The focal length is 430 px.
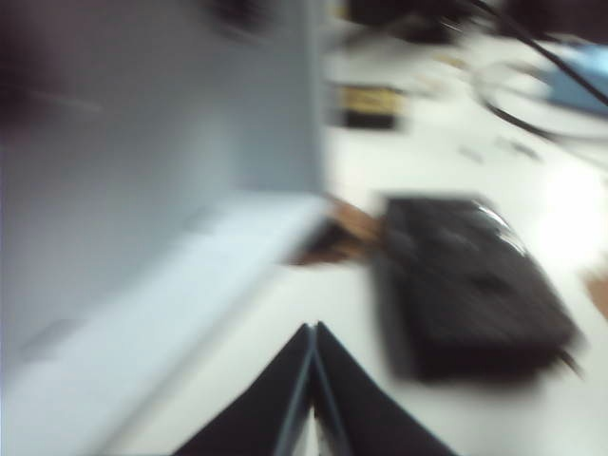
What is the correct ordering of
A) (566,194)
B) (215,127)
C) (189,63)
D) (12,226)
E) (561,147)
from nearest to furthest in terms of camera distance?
(12,226) < (189,63) < (215,127) < (566,194) < (561,147)

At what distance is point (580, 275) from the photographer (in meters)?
0.260

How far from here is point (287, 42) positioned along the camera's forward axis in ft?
0.677

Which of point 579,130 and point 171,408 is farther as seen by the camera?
point 579,130

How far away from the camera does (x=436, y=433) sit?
0.610 feet

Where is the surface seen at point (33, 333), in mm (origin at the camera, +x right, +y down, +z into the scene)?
(-117, 44, 181)

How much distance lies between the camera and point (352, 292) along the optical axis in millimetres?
239

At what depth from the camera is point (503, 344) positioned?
186mm

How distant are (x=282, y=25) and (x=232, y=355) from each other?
16.1cm

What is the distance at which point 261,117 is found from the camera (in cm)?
23.4

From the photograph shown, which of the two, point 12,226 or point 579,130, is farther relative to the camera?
point 579,130

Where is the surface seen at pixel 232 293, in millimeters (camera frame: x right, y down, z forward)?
(-43, 34, 229)

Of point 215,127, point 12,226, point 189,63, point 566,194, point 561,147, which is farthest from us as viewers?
point 561,147

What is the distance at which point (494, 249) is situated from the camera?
0.228 metres

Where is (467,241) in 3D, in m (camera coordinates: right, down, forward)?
(0.084, 0.007, 0.234)

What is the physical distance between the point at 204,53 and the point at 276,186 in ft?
0.292

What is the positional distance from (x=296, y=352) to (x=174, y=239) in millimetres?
167

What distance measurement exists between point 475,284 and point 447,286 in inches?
0.53

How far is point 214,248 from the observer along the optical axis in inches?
9.81

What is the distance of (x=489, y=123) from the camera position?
40.4cm

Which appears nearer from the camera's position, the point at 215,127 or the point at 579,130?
the point at 215,127

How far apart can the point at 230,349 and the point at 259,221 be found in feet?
0.265

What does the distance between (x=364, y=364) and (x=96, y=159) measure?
148 millimetres
